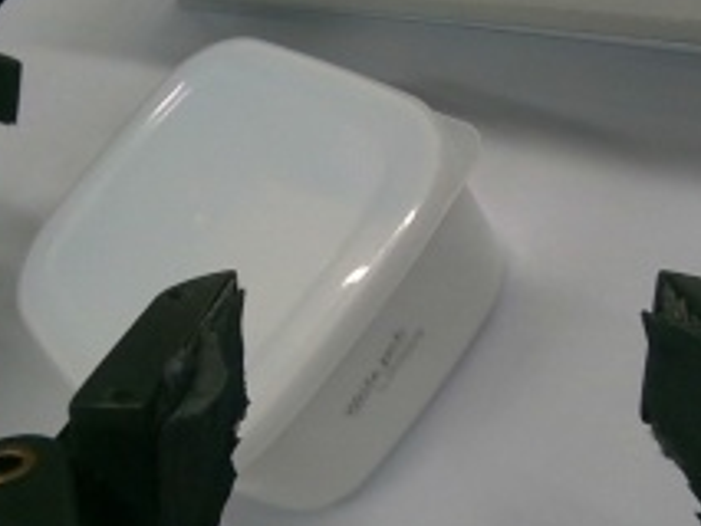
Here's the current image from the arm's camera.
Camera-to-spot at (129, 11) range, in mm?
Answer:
Roughly 423 millimeters.
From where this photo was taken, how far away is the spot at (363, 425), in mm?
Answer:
Roughly 188 millimeters.
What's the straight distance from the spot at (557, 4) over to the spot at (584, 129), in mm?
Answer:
Roughly 47 millimeters.
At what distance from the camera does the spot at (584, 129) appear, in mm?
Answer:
Roughly 229 millimeters.
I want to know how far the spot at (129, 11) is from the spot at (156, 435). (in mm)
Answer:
Roughly 403 millimeters.
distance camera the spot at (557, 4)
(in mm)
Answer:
Roughly 242 millimeters.
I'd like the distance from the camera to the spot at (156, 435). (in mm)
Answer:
Roughly 70 millimeters.
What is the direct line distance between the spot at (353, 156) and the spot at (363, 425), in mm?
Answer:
Roughly 70 millimeters.
